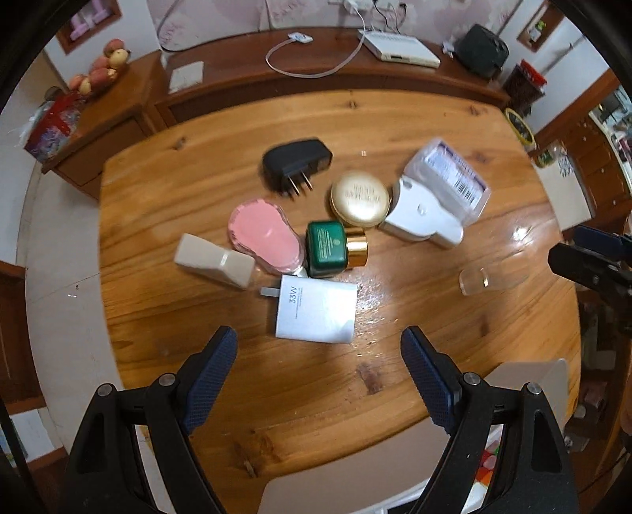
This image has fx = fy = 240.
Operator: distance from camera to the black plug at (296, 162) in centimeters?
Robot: 18.8 cm.
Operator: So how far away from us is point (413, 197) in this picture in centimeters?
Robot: 20.0 cm.
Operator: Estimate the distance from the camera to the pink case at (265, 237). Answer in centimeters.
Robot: 18.1 cm.
